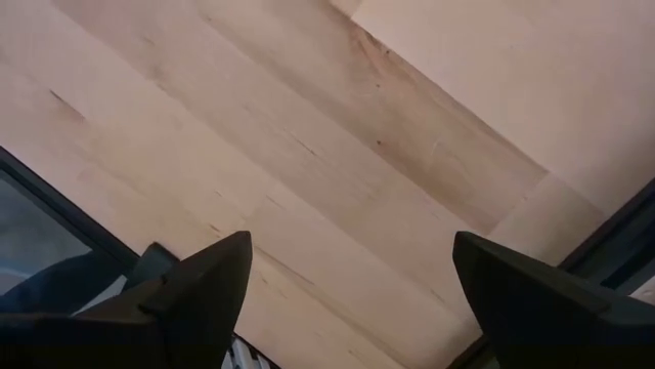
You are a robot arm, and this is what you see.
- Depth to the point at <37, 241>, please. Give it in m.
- 0.235 meters
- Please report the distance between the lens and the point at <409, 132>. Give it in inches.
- 6.8 inches
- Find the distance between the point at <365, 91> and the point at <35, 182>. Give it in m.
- 0.228 meters
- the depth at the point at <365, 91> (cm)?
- 17.4 centimeters
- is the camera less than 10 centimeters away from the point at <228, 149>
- No
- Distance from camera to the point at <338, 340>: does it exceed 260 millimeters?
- No
